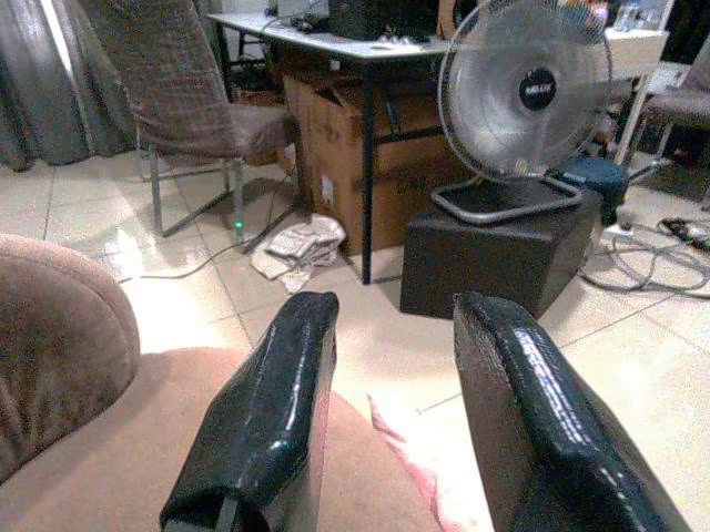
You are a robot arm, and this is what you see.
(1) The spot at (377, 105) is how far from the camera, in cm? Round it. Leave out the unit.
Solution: 126
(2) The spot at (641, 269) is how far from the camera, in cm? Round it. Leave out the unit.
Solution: 154
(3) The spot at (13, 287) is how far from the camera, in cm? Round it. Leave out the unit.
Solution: 49
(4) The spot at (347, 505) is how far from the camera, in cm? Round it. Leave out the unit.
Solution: 49
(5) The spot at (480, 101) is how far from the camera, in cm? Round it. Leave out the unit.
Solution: 108
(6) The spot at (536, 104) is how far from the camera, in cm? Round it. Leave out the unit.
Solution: 107
